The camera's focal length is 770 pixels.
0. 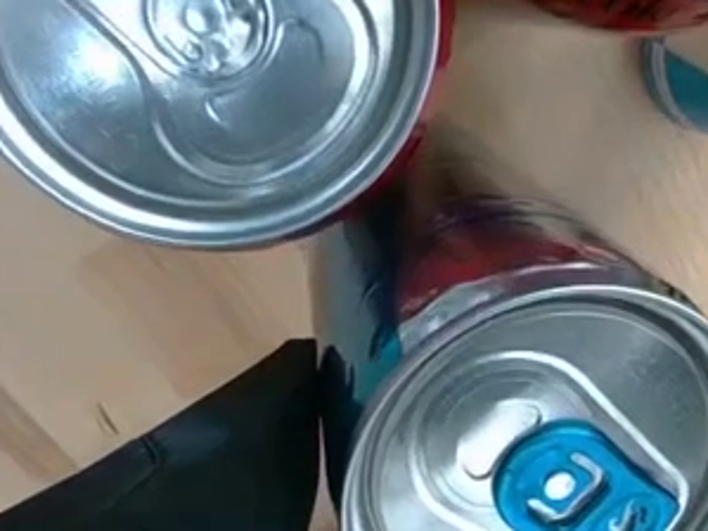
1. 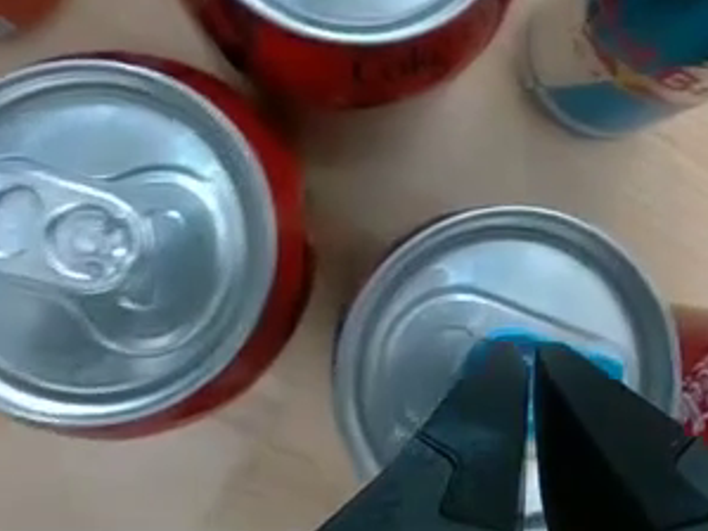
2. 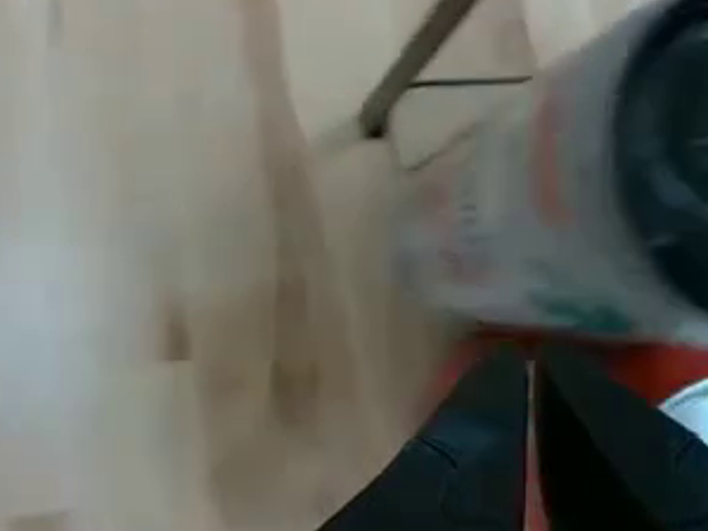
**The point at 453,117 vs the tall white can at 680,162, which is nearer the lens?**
the tall white can at 680,162

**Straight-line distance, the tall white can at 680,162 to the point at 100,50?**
approx. 232 millimeters

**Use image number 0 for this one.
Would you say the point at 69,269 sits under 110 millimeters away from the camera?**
no

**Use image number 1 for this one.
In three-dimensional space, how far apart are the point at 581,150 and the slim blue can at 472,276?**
approx. 149 millimeters

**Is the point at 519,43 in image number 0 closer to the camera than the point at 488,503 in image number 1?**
no

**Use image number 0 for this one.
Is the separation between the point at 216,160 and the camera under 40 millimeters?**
no

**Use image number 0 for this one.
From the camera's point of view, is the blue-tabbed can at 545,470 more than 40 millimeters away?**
yes

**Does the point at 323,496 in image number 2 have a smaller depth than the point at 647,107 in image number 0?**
no

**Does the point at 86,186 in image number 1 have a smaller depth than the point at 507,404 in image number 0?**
no

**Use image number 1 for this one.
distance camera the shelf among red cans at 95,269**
approx. 121 millimeters

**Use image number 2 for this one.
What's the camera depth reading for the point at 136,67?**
approx. 285 millimeters

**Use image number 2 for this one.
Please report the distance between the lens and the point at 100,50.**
approx. 283 millimeters

